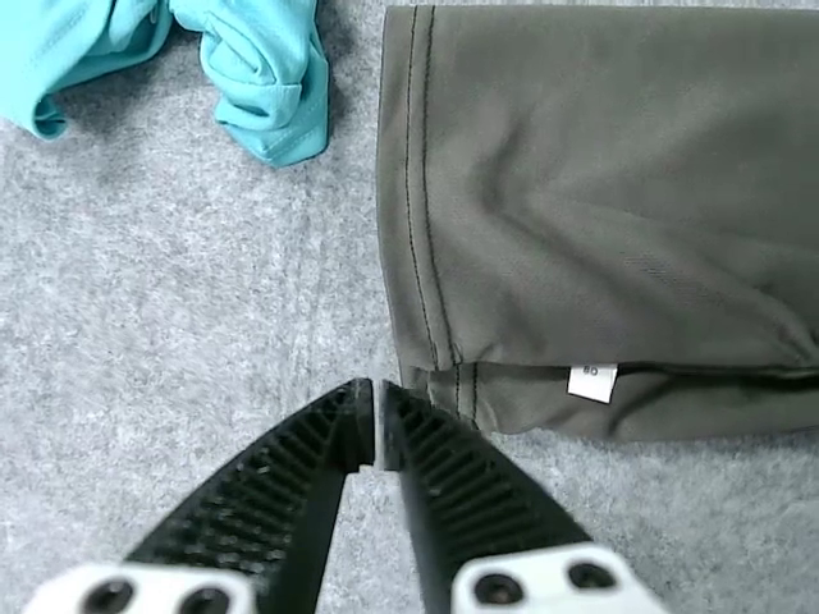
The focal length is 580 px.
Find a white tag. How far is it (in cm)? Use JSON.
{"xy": [590, 380], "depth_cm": 21.1}
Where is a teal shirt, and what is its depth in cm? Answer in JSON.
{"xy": [262, 56], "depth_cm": 19.2}
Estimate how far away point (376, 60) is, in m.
0.233
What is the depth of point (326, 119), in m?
0.229
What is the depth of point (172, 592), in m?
0.071
